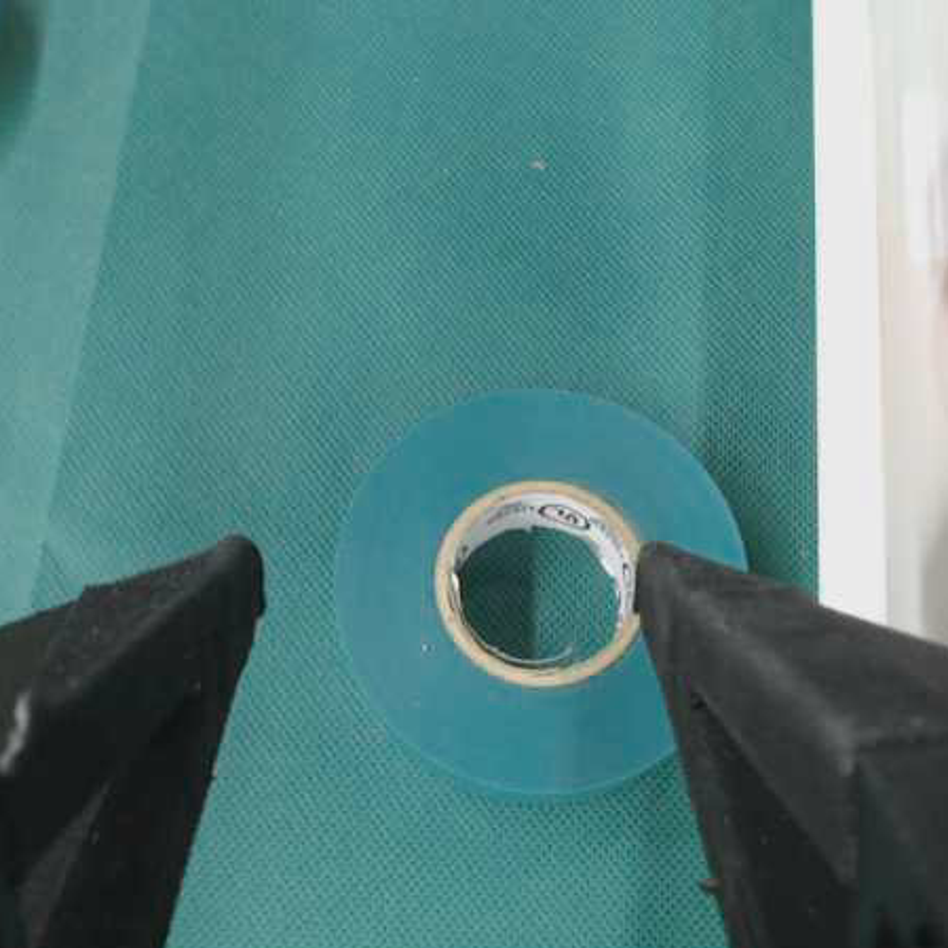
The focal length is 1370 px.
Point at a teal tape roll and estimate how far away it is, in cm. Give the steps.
Position in the image: (579, 465)
Edge pixels: (454, 774), (599, 402)
Apparent span = √((599 − 454)² + (774 − 402)²) = 399 px
Actual span ≈ 7.2 cm
Depth = focal length × actual span / apparent span = 1370 × 7.2 / 399 = 24.7 cm
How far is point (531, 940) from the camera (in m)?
0.236
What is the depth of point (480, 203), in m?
0.282
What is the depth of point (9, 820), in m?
0.086
